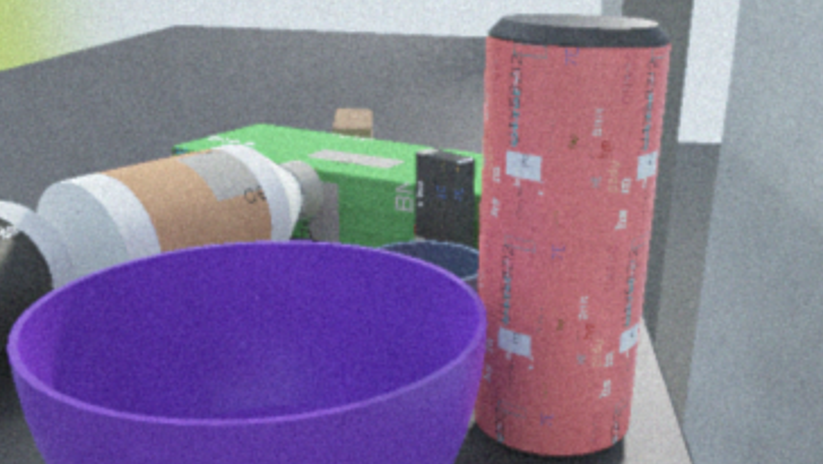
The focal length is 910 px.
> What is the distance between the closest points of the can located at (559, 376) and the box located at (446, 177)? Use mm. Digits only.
113
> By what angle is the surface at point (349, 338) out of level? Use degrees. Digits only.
73
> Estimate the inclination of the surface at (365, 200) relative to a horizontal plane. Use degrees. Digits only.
90
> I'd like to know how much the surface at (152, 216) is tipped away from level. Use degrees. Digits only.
56
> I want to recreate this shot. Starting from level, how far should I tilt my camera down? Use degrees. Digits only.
18
